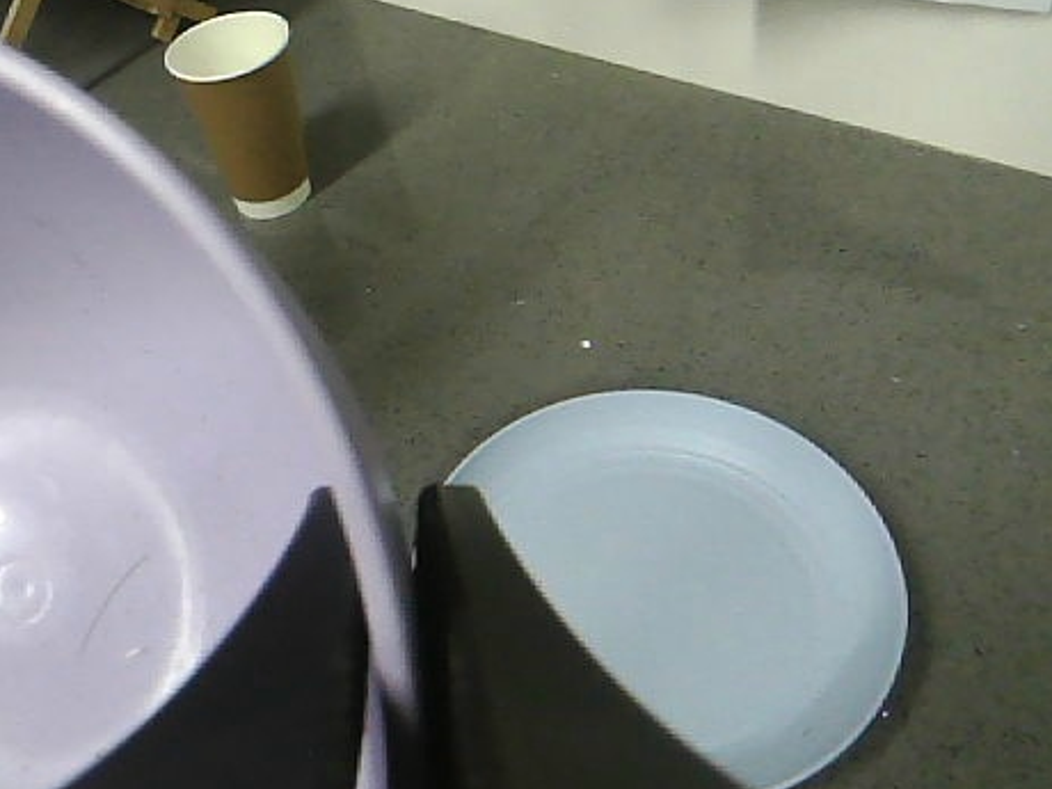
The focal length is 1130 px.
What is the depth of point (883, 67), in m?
0.75
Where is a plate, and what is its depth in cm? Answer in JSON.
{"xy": [703, 545], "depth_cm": 55.1}
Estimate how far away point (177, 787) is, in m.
0.07
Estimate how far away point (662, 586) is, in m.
0.54
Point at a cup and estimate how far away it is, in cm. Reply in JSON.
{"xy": [229, 65], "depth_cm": 80.8}
